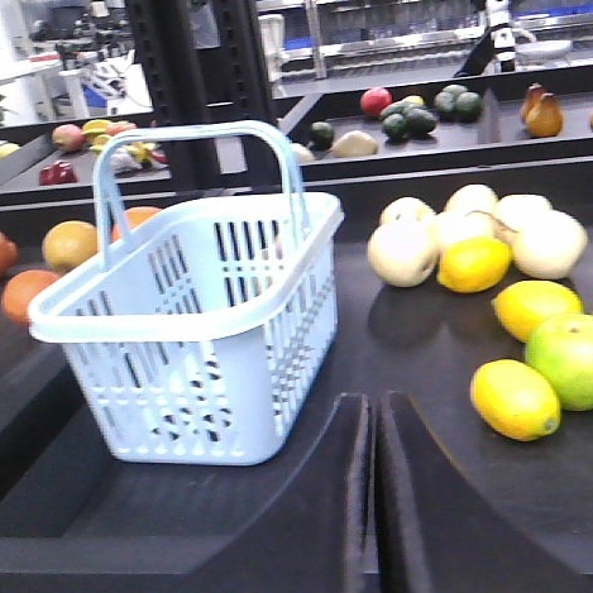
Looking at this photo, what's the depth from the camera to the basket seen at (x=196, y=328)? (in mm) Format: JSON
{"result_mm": 421}
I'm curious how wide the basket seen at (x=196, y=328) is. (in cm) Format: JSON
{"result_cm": 22.9}
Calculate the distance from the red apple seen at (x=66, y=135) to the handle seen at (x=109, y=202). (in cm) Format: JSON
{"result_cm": 136.6}
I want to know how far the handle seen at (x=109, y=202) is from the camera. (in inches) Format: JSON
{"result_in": 22.1}
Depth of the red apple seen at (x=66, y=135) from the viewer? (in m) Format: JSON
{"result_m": 1.741}
